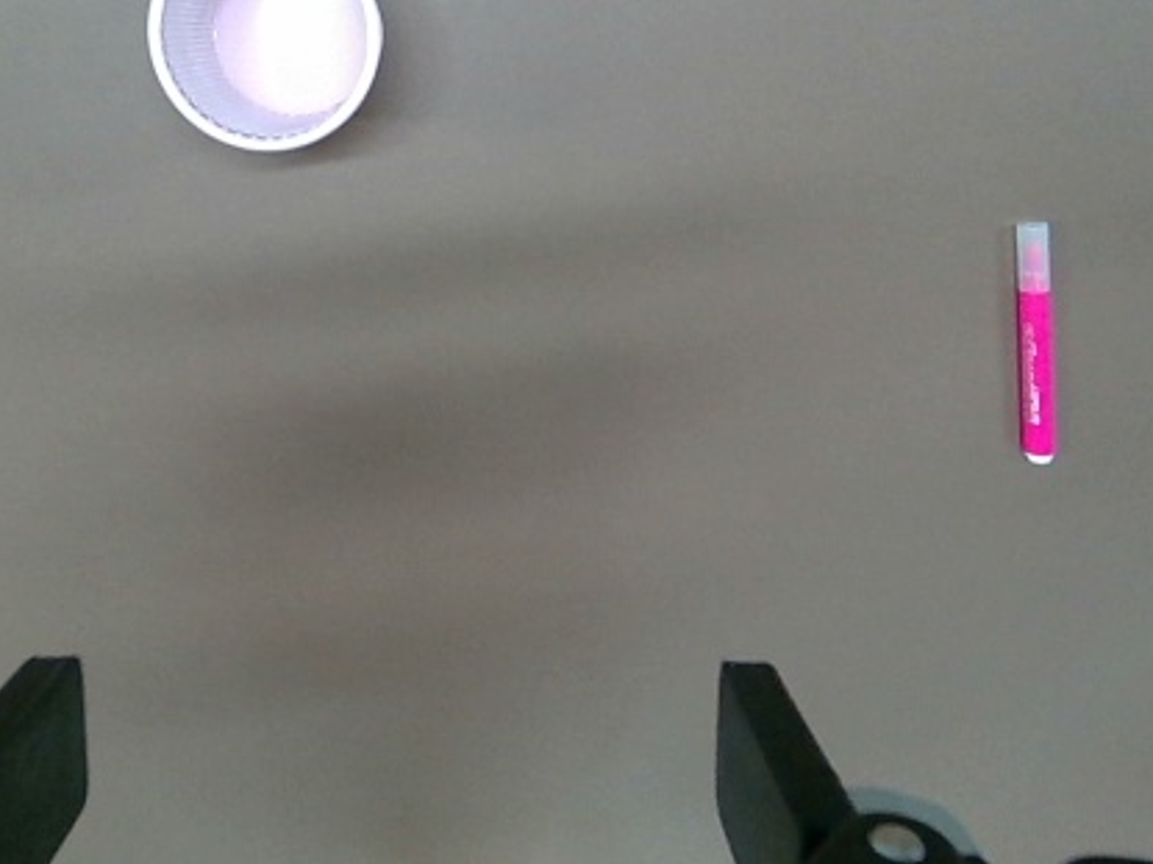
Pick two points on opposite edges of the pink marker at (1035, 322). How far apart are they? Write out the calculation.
Actual span ≈ 13.2 cm
Edges: (1033, 223), (1040, 462)
Span in pixels = √((1040 − 1033)² + (462 − 223)²) = 239 px
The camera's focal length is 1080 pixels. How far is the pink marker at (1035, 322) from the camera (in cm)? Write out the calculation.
Depth = focal length × actual span ÷ span in pixels = 1080 × 13.2 ÷ 239 = 59.6 cm
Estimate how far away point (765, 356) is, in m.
0.563
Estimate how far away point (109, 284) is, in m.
0.536
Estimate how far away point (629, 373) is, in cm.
56.1
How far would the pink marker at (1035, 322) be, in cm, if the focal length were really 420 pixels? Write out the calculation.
Depth = focal length × actual span ÷ span in pixels = 420 × 13.2 ÷ 239 = 23.2 cm
